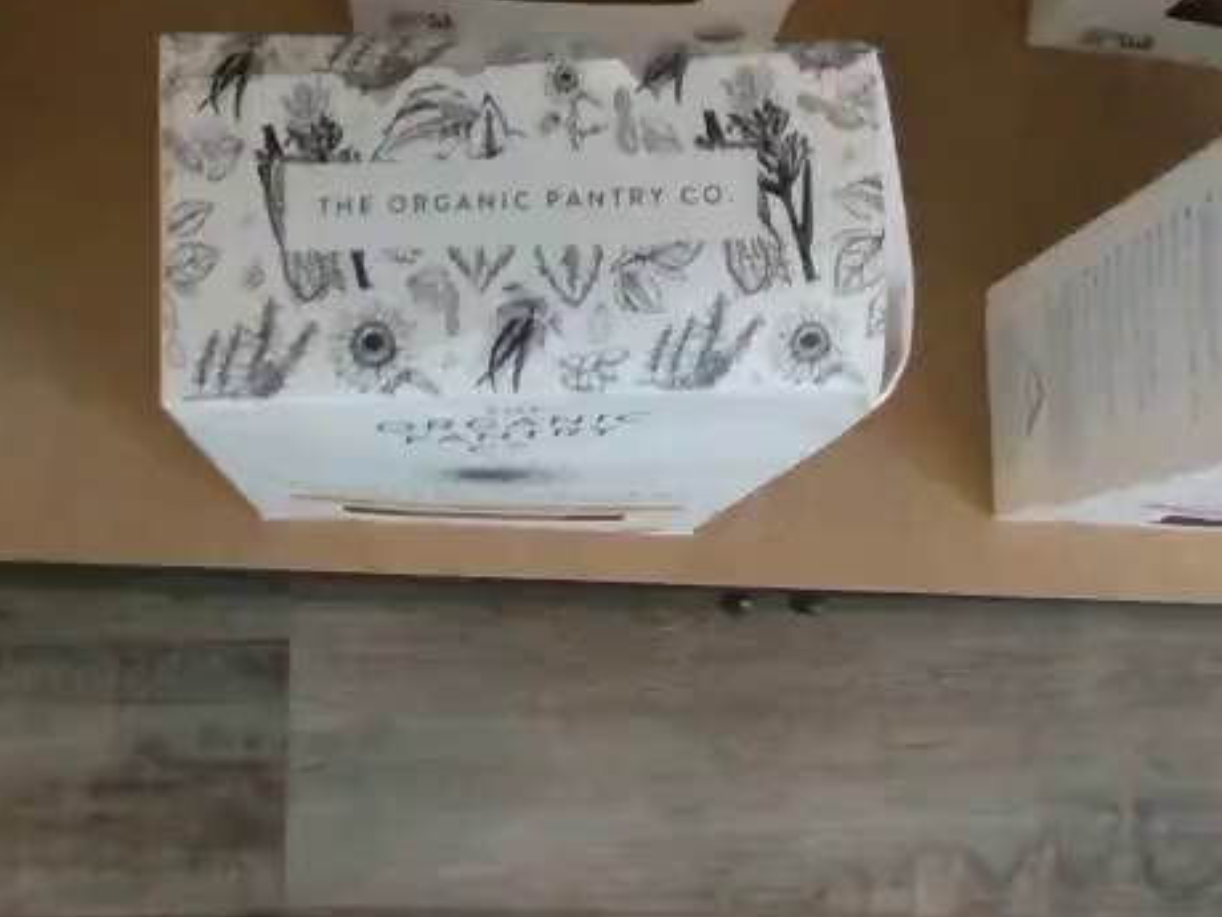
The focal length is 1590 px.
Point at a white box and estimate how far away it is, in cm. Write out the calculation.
Position in the image: (572, 291)
Edges: (163, 275), (909, 293)
Apparent size = sqrt((909 - 163)^2 + (293 - 275)^2) = 746 px
Real size: about 12.2 cm
Depth = focal length * real size / apparent size = 1590 * 12.2 / 746 = 26.0 cm
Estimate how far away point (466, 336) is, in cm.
26.2
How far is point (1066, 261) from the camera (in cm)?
39.0
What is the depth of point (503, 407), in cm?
27.2
